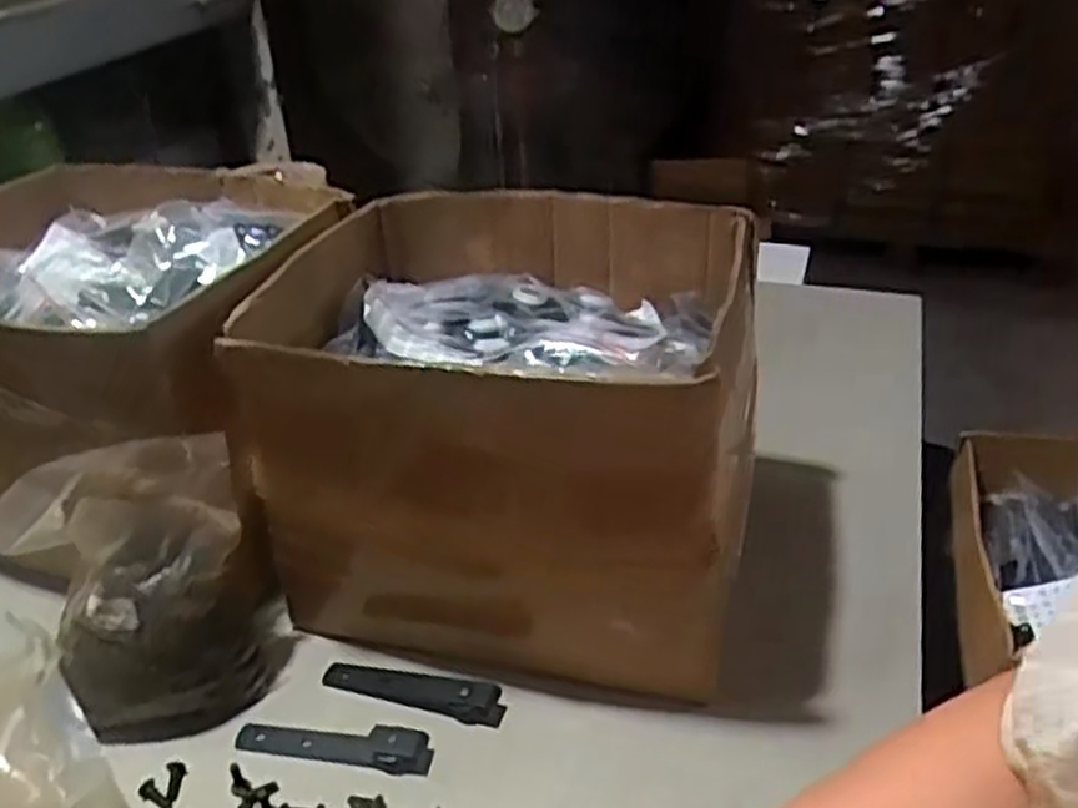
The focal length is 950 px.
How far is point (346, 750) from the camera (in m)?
0.583
